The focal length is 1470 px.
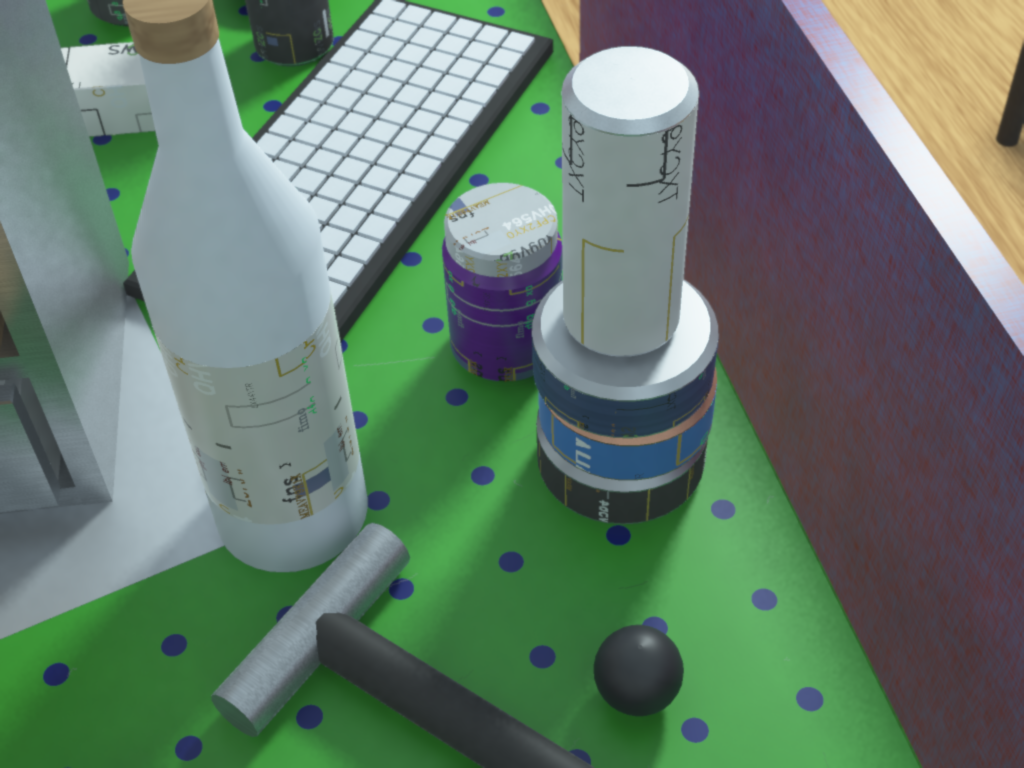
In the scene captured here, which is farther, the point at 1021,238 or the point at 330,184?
the point at 1021,238

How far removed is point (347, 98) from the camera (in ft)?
3.022

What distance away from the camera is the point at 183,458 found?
2.491 ft

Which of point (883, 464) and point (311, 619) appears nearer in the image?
point (311, 619)

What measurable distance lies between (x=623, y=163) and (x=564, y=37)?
1.489 m

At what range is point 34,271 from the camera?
0.641m

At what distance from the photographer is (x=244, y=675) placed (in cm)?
64.6

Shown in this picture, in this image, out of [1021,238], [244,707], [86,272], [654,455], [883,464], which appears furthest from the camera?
[1021,238]

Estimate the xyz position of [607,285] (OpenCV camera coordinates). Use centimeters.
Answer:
(4.0, -4.1, 61.8)

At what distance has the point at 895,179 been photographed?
0.710 metres

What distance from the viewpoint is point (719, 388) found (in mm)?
780

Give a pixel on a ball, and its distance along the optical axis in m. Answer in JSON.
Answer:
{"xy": [638, 670], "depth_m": 0.629}

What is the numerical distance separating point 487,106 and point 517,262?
230mm

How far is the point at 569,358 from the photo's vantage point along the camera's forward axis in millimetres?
656

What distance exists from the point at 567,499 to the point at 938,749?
0.274 metres

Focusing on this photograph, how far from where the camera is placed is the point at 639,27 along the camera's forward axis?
1068 mm

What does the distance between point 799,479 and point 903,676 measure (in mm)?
152

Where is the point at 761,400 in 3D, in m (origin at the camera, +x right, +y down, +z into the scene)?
(0.167, 0.011, 0.986)

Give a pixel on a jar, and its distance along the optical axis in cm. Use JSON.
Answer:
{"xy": [498, 276], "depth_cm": 72.3}
